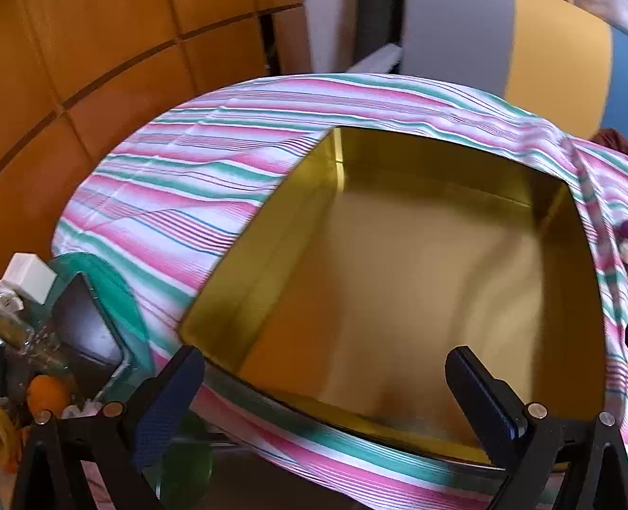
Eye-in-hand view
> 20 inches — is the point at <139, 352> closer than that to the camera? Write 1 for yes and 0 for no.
1
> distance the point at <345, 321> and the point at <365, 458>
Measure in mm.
100 millimeters
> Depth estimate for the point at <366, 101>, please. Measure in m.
0.435 meters
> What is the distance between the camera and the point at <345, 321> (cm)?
20.9 centimeters
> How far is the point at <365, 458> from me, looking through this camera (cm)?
14.8 centimeters
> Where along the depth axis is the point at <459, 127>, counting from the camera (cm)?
36.6 centimeters
